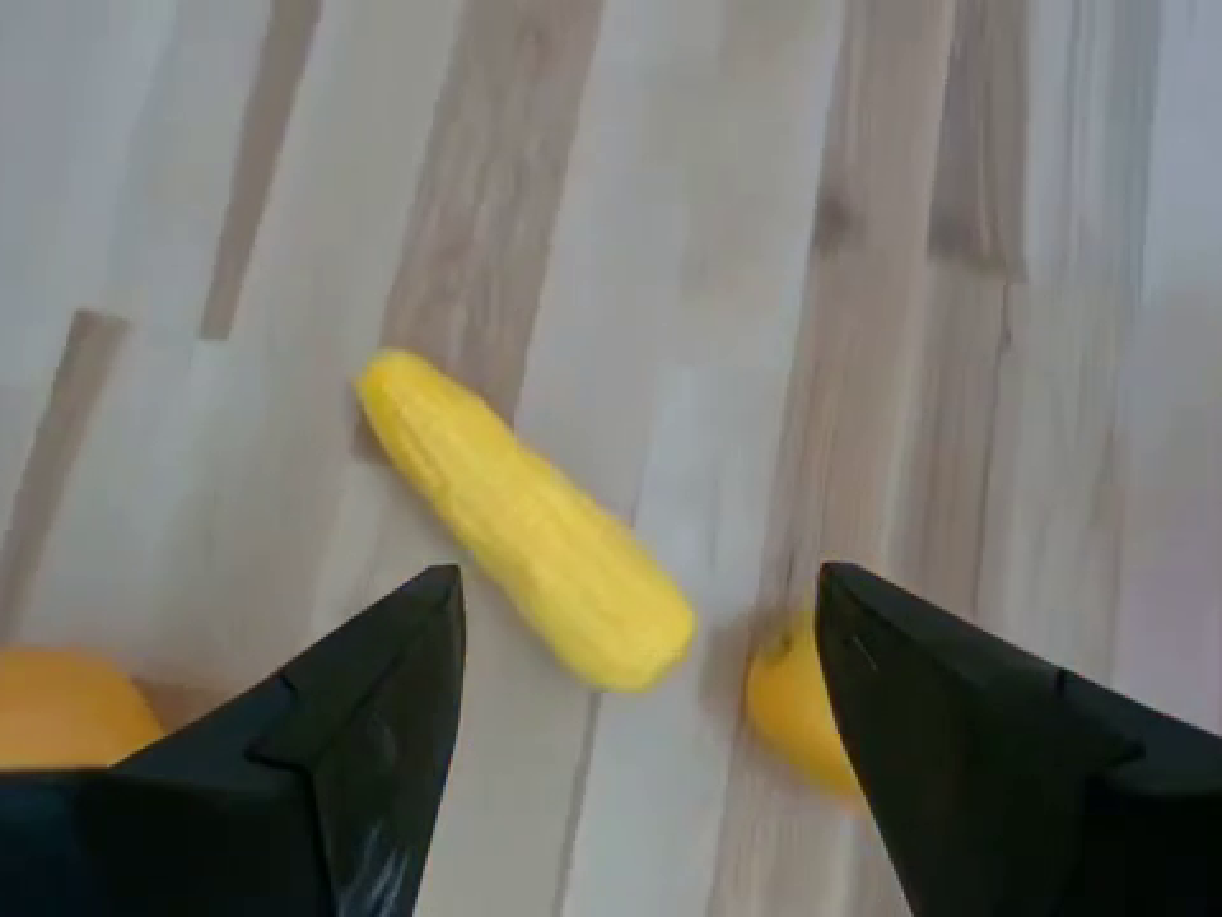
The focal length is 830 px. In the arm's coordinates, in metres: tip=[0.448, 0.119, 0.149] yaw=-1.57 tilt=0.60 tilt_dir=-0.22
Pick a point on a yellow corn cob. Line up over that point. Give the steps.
Yellow corn cob: at (558, 551)
Spot straight below the gripper: (541, 626)
Error right in the image ≈ 0.003 m
Error up in the image ≈ 0.019 m
Image right, in the arm's axes = (cos(yaw), sin(yaw)) = (cos(-1.57), sin(-1.57)) = (0.001, -1.000)
Image up, in the arm's axes = (-sin(yaw), cos(yaw)) = (1.000, 0.001)
Move = error right * image right + error up * image up = 0.003 * (0.001, -1.000) + 0.019 * (1.000, 0.001) = (0.019, -0.003) m
Goal = tip + move = (0.448, 0.119) + (0.019, -0.003) = (0.467, 0.116) m
Length of the move = sqrt(0.019^2 + (-0.003)^2) = 0.019 m
Lined up before the move (within 0.02 m)? 0.019 < 0.02, so yes
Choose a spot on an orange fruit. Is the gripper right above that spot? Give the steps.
Orange fruit: at (26, 709)
Spot straight below the gripper: (541, 626)
Error right in the image ≈ -0.119 m
Error up in the image ≈ -0.020 m
Image right, in the arm's axes = (cos(yaw), sin(yaw)) = (cos(-1.57), sin(-1.57)) = (0.001, -1.000)
Image up, in the arm's axes = (-sin(yaw), cos(yaw)) = (1.000, 0.001)
Move = error right * image right + error up * image up = -0.119 * (0.001, -1.000) + (-0.020) * (1.000, 0.001) = (-0.020, 0.119) m
Goal = tip + move = (0.448, 0.119) + (-0.020, 0.119) = (0.428, 0.238) m
Length of the move = sqrt((-0.020)^2 + 0.119^2) = 0.121 m
Lined up (within 0.02 m)? 0.121 >= 0.02, so no
